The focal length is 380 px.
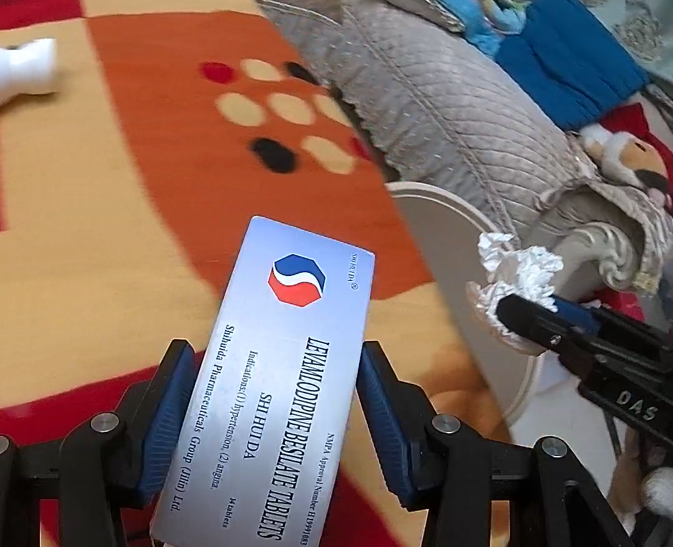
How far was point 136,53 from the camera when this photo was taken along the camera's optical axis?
0.778 ft

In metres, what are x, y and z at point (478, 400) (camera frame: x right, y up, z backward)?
(0.087, -0.076, -0.212)

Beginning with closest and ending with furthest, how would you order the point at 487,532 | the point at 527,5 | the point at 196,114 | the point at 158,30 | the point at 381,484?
the point at 487,532, the point at 381,484, the point at 196,114, the point at 158,30, the point at 527,5

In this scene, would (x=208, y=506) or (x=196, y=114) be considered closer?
(x=208, y=506)

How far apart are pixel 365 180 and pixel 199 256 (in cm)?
13.1

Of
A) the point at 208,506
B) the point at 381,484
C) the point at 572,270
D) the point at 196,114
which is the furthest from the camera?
the point at 572,270

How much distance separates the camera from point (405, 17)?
883 mm

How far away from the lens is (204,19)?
0.973ft

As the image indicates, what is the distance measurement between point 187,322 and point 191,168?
0.095 meters

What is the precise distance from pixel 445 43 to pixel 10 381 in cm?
105.2

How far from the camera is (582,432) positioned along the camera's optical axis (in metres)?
0.974

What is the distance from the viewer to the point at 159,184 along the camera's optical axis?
0.627ft

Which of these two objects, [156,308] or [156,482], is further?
[156,308]

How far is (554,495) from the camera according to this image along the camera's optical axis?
0.059m

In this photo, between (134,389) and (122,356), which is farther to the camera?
(122,356)

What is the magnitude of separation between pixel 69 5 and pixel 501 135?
2.563ft

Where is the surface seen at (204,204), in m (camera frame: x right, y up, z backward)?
(-0.071, 0.038, -0.197)

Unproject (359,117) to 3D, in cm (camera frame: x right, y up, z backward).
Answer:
(7.9, 46.2, -108.3)

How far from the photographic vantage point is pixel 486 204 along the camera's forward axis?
75.0cm

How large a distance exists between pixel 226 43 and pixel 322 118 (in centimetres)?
11.8

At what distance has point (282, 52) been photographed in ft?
1.022

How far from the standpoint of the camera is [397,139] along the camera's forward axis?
3.079ft

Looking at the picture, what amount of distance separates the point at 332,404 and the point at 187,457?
0.043m
